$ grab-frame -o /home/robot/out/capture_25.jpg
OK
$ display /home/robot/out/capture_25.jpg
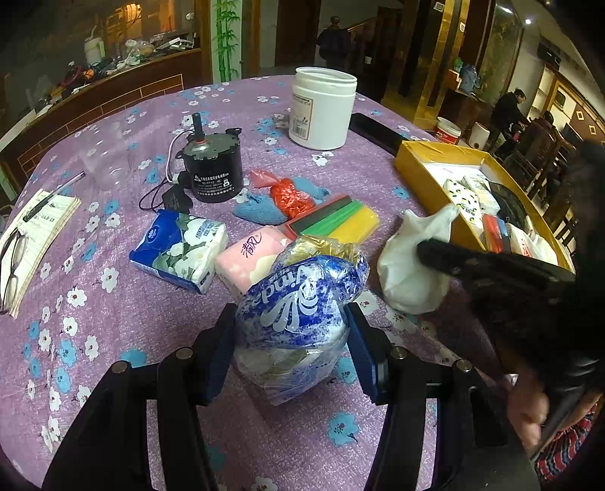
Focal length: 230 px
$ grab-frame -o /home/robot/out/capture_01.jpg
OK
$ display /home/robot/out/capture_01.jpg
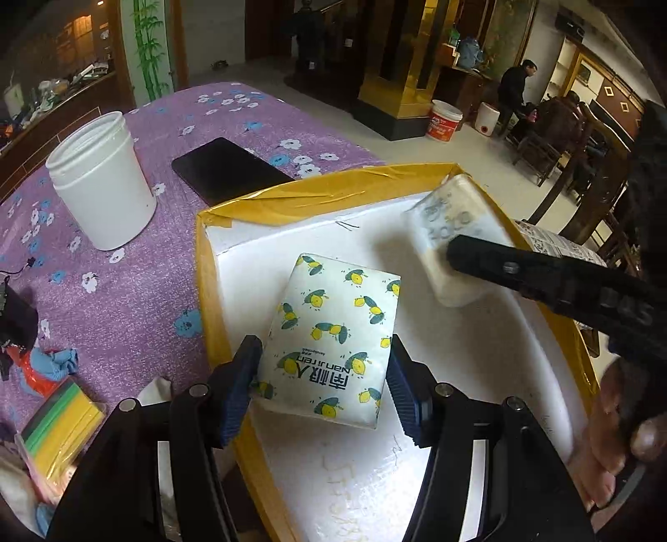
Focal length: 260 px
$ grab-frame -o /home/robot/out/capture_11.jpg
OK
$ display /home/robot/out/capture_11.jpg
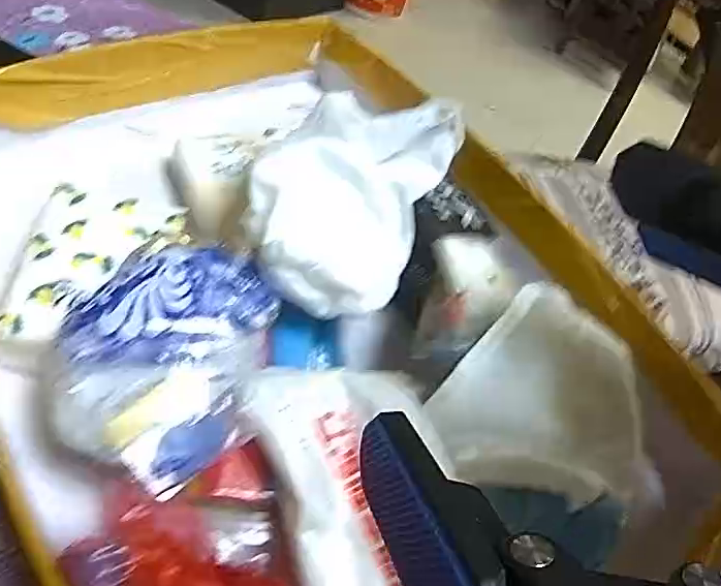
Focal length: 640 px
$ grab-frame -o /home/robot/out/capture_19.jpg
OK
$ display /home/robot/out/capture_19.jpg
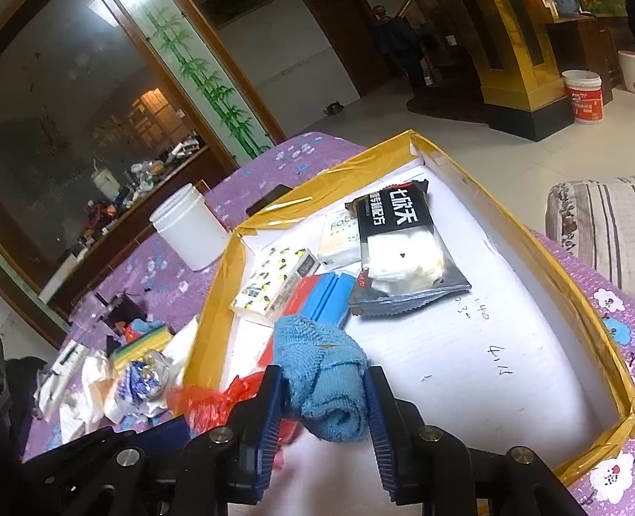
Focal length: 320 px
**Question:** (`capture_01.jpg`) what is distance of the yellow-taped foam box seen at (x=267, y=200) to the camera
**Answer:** 17.4 centimeters

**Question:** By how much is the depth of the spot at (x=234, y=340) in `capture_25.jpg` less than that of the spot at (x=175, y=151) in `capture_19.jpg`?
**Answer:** 114.6 centimeters

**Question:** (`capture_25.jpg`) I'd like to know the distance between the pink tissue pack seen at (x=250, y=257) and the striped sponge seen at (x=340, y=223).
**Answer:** 8.0 centimeters

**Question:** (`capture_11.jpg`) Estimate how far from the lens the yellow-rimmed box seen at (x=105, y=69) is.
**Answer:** 26.7 centimeters

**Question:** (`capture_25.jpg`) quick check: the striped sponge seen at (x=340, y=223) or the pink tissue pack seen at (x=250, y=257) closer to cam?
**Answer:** the pink tissue pack

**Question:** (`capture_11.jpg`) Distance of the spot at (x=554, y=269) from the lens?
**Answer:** 28.2 centimeters

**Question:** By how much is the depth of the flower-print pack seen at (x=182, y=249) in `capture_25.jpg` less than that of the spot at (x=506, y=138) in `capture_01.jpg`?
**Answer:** 230.4 centimeters

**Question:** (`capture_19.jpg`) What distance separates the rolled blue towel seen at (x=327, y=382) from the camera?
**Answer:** 10.6 centimeters

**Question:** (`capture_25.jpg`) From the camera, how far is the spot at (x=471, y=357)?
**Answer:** 14.2 centimeters

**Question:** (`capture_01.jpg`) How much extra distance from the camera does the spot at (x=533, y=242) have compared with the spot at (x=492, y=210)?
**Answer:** 29.4 centimeters

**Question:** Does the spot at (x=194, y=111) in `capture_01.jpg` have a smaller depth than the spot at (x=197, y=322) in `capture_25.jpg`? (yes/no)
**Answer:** no

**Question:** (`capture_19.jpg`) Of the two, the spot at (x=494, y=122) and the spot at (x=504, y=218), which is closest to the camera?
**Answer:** the spot at (x=504, y=218)

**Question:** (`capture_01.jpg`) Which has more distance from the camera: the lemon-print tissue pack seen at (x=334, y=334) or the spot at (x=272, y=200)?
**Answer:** the spot at (x=272, y=200)

